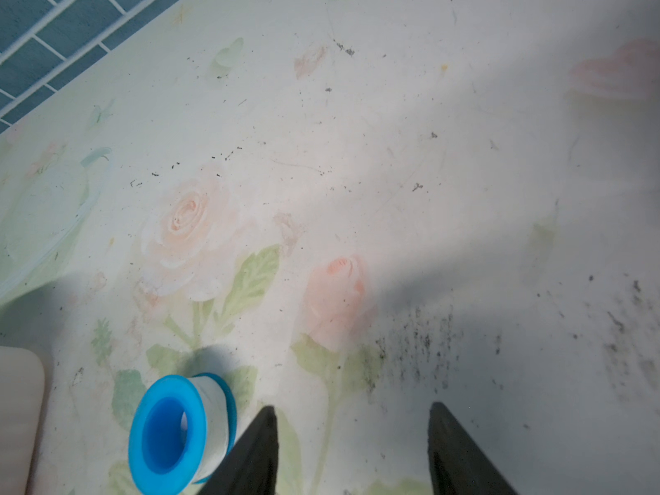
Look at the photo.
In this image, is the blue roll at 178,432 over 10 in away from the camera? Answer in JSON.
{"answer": false}
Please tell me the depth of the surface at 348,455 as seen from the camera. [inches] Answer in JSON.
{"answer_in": 5.1}
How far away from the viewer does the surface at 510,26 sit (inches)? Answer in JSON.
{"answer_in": 6.6}
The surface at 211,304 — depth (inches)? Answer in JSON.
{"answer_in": 7.7}
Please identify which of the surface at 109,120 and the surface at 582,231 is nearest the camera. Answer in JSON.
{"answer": "surface at 582,231"}
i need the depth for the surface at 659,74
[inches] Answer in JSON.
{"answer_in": 5.0}
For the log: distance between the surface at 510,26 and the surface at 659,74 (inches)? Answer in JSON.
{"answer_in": 3.1}
